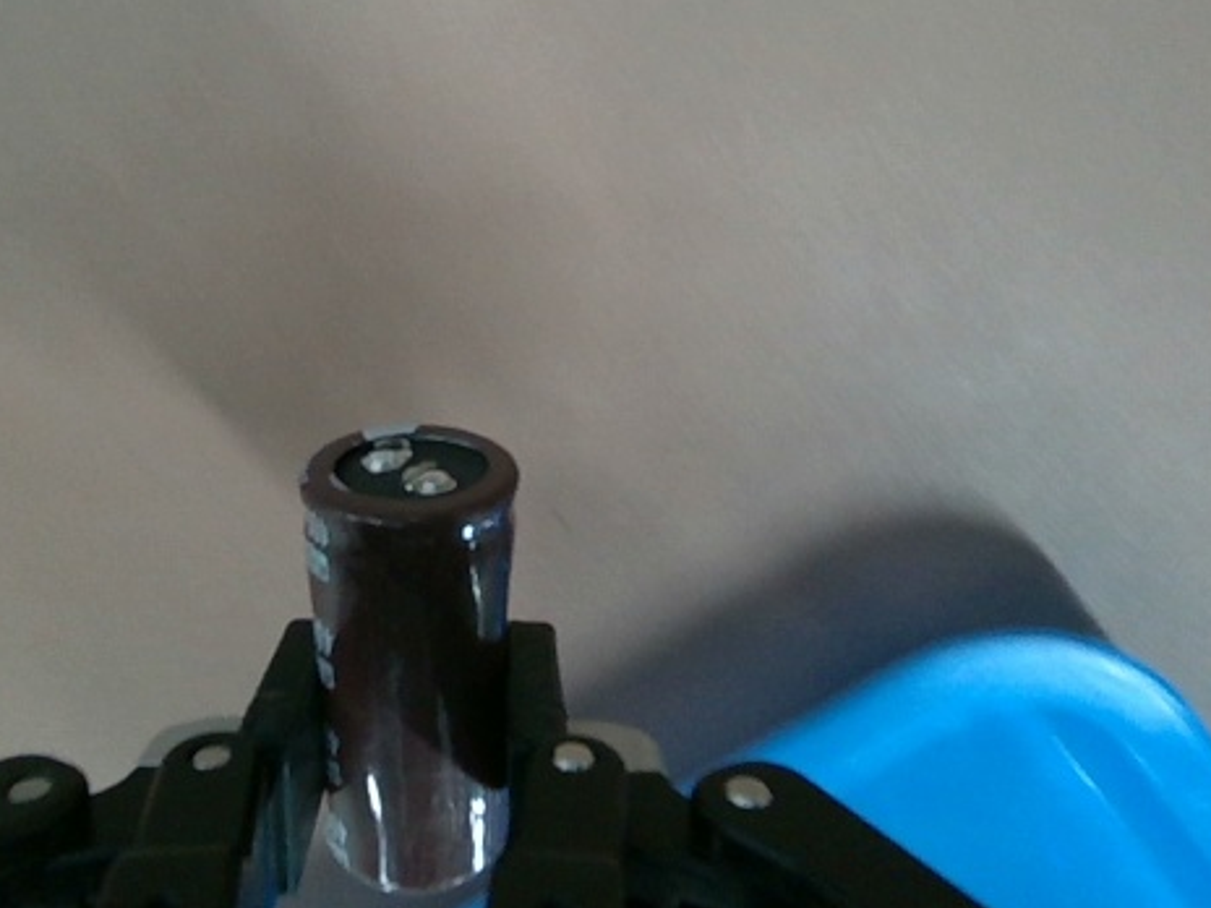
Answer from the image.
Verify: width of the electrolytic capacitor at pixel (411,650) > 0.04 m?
No.
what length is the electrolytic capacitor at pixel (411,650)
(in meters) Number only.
0.063
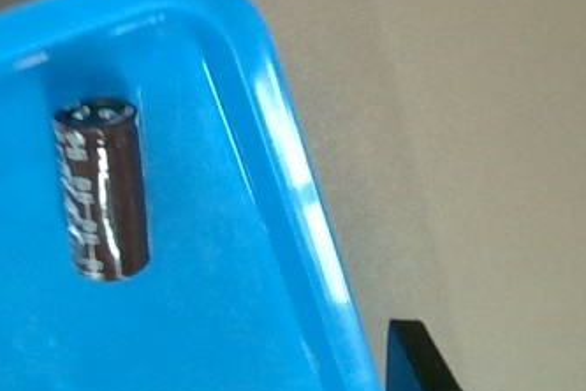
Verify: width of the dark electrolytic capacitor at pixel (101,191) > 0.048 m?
No.
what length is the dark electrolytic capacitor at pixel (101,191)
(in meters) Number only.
0.067
